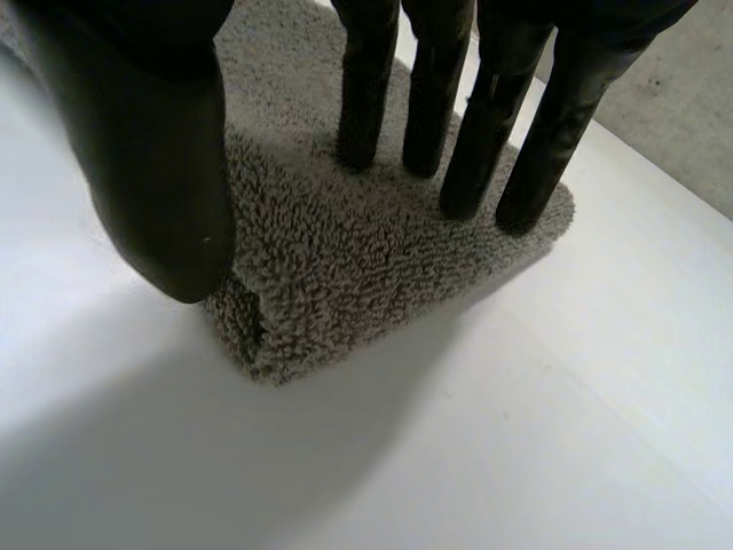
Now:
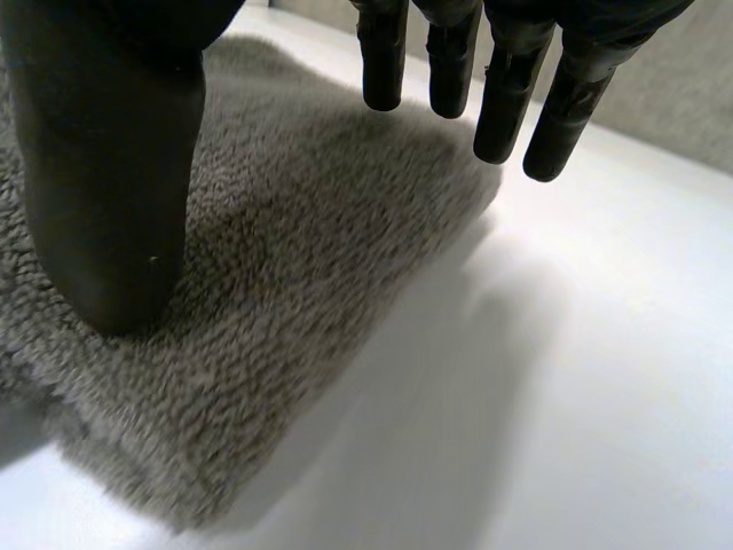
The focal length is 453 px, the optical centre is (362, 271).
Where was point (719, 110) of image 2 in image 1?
[636, 87]
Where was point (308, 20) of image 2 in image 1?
out of view
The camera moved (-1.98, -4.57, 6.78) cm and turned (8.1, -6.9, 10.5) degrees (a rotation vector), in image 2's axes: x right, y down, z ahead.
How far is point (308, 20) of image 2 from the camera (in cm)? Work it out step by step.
Match in image 1: out of view, so can't triangulate
Depth ~ 83.0 cm
